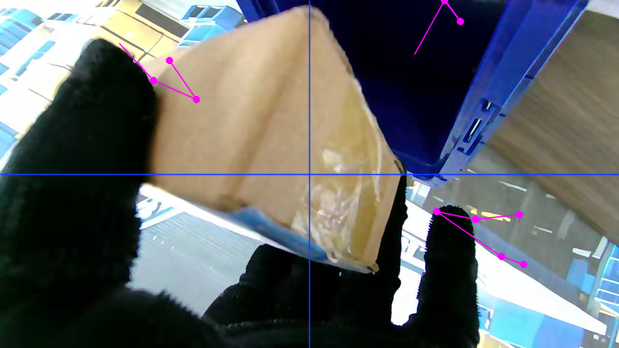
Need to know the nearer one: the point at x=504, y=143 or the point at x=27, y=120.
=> the point at x=27, y=120
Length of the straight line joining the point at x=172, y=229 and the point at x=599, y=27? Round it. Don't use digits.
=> forty-eight centimetres
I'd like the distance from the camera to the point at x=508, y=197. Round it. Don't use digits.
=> forty-six centimetres
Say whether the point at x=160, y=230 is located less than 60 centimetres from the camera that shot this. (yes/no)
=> yes
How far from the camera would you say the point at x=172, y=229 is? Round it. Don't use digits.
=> thirty-five centimetres
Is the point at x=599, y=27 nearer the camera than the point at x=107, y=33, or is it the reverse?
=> the point at x=599, y=27
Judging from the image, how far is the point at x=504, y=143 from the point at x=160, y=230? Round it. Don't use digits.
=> fifty-two centimetres
